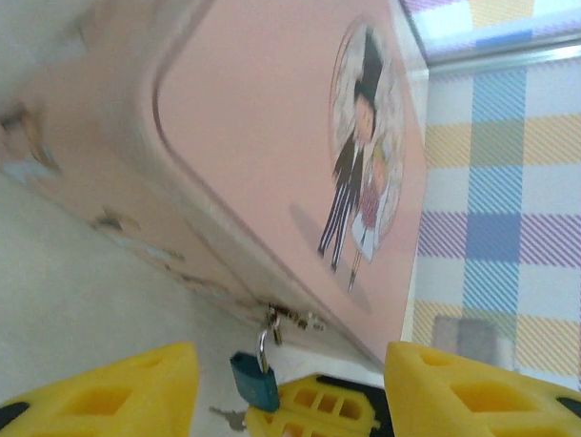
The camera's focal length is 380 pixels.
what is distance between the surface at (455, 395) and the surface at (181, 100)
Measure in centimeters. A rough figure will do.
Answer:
The distance is about 8 cm.
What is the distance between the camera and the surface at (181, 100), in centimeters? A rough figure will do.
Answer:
Its depth is about 9 cm.
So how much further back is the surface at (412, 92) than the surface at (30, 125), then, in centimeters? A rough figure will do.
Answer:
That's about 51 cm.
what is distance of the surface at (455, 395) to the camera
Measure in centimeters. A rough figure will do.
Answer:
The surface at (455, 395) sits about 6 cm away.
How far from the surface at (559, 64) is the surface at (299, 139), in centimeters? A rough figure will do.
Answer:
Straight line: 76 cm.
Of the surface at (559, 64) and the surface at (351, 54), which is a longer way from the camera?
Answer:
The surface at (559, 64) is the more distant one.
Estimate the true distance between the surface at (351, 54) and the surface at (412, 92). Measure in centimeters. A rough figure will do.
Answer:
Looks like 50 cm.
